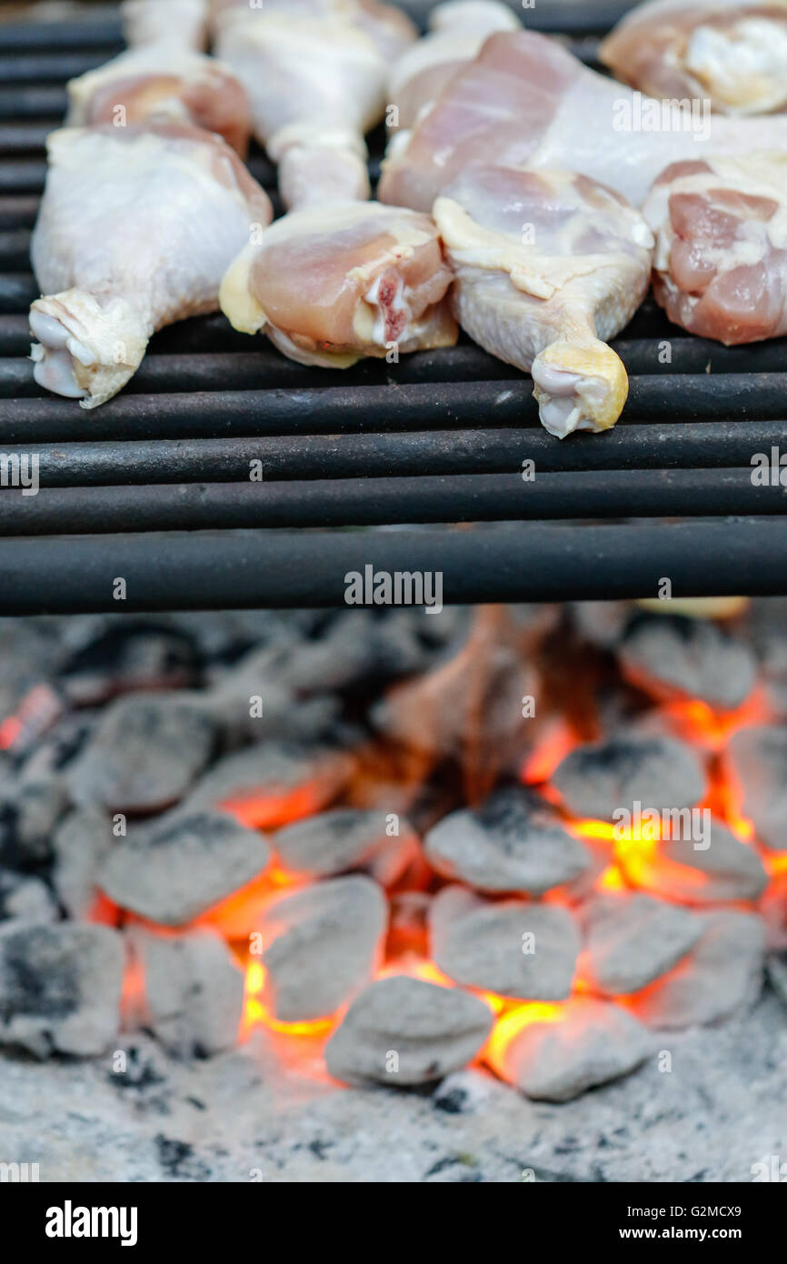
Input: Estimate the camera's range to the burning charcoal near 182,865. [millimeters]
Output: 498 millimeters.
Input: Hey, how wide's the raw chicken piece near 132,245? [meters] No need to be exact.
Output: 0.06 meters.
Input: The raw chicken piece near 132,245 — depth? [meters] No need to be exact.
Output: 0.45 meters.
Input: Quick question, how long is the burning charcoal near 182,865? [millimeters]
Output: 59 millimeters.
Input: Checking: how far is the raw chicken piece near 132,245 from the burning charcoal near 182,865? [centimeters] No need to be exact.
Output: 21 centimeters.
